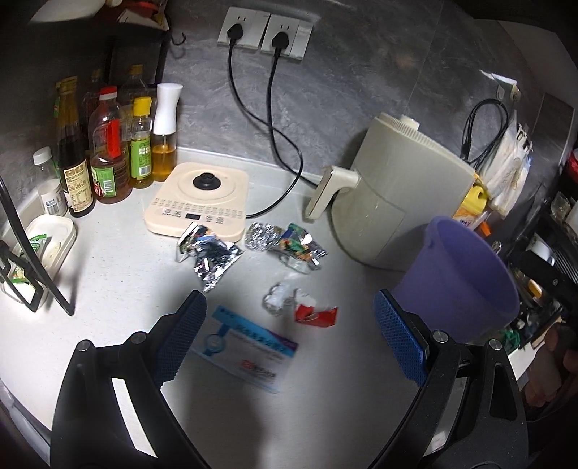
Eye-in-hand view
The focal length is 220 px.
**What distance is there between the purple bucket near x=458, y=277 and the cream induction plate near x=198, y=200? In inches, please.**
15.6 inches

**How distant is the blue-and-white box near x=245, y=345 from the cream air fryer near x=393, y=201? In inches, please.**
11.3 inches

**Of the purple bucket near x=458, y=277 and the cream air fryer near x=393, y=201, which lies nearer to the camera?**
the purple bucket

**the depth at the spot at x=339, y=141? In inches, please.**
18.5 inches

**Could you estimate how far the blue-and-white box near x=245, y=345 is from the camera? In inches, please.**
8.3 inches

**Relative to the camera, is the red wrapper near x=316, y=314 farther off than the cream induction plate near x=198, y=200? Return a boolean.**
false

